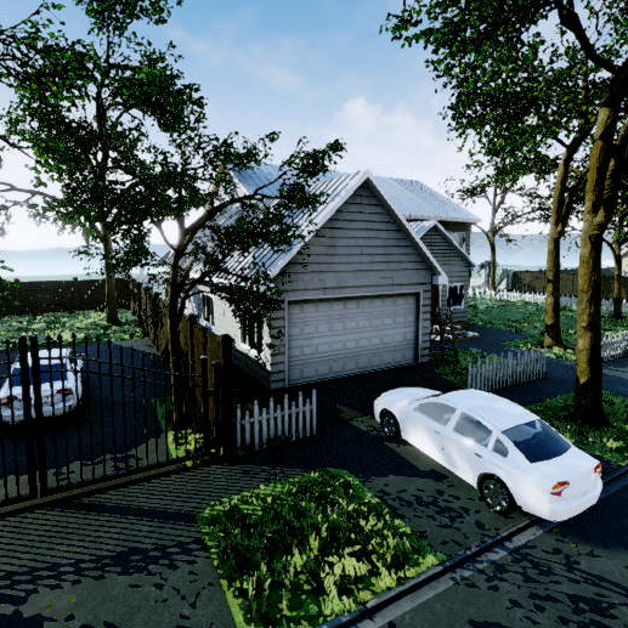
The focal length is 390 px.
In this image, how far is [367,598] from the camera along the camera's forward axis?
209 inches

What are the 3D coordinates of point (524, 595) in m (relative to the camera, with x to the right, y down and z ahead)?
(2.76, 3.70, 5.50)

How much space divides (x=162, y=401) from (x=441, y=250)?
615 inches

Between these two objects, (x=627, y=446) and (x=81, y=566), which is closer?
(x=81, y=566)

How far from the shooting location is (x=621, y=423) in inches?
407

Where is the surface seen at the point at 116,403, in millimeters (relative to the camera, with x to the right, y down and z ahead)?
(-5579, 2494, 10897)

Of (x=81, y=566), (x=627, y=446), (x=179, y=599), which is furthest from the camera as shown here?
(x=627, y=446)

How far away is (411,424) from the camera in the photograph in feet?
28.7

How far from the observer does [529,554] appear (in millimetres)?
6233

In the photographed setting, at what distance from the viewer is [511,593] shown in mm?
5533

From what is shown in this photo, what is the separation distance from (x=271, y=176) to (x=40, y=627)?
20333mm

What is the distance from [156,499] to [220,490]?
113cm

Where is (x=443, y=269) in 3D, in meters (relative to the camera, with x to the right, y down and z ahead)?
(6.86, -2.45, 20.77)

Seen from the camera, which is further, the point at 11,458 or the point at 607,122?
the point at 607,122

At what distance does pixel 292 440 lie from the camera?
30.4ft

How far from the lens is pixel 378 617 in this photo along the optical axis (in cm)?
514

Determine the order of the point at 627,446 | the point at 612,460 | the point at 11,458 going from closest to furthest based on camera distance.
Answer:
the point at 11,458 < the point at 612,460 < the point at 627,446

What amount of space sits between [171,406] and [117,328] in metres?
11.6

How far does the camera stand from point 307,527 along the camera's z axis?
6.53 metres

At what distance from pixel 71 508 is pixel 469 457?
711 cm

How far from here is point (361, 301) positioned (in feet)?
40.0

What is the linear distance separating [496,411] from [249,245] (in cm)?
569
